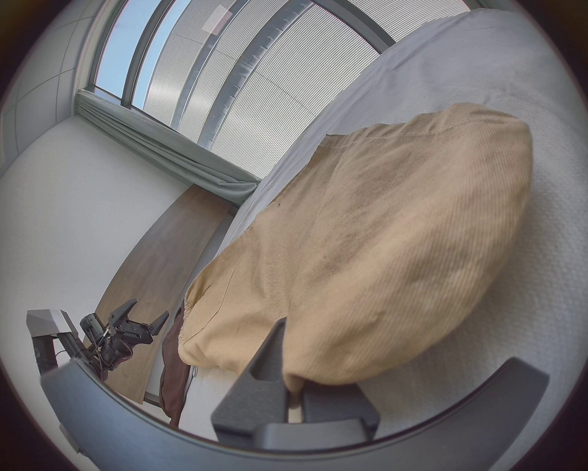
* **closest between pixel (177, 170) and pixel (236, 259):** Pixel (236, 259).
* **point-to-point distance pixel (161, 135)–pixel (273, 147):** 0.892 metres.
* **camera-to-pixel (247, 171) distance:** 1.192 metres.
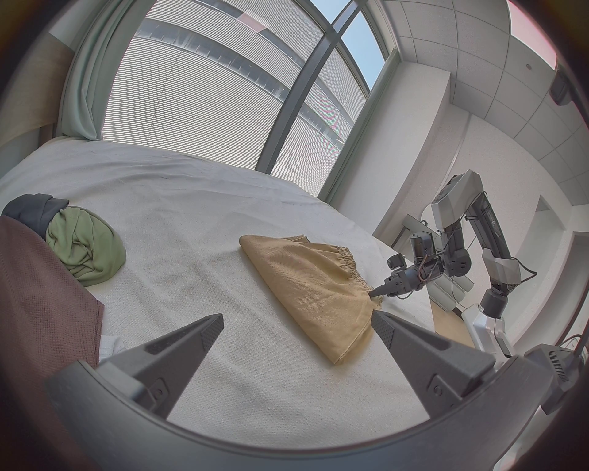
* **closest between pixel (346, 122) and pixel (211, 274):** Pixel (211, 274).
* **point-to-point distance pixel (348, 298)–pixel (389, 111):** 2.468 metres.
* **camera-to-pixel (348, 298) distance:** 0.243 metres.
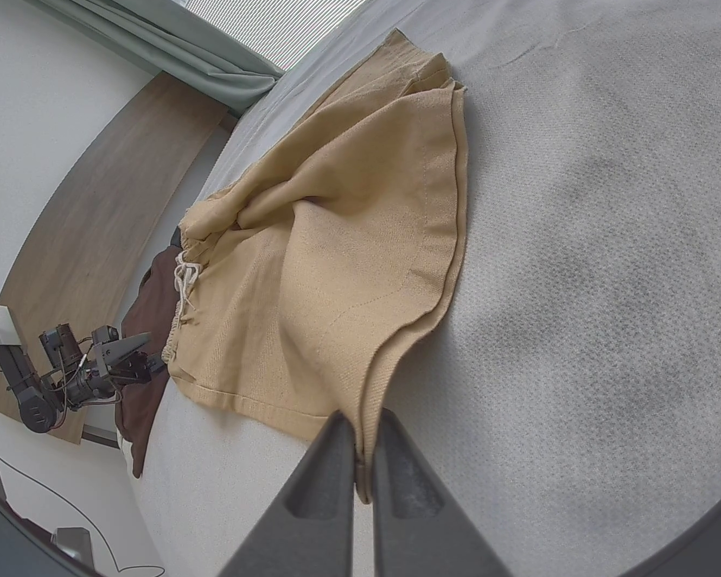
* **closest between pixel (435, 232) and pixel (192, 24):** Pixel (435, 232).
* **point-to-point distance pixel (484, 202)–pixel (412, 365):** 0.078 metres.
* **camera-to-pixel (484, 202) distance:** 0.115 metres.
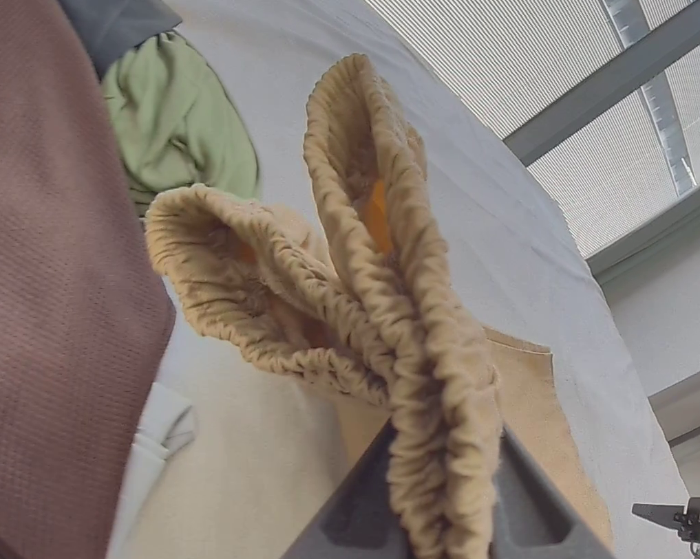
* **closest between pixel (592, 78) and pixel (681, 223):** Pixel (592, 78).
* **point-to-point distance pixel (592, 78)–pixel (529, 81):** 0.301 metres.
* **camera-to-pixel (525, 29) distance:** 0.959 metres.
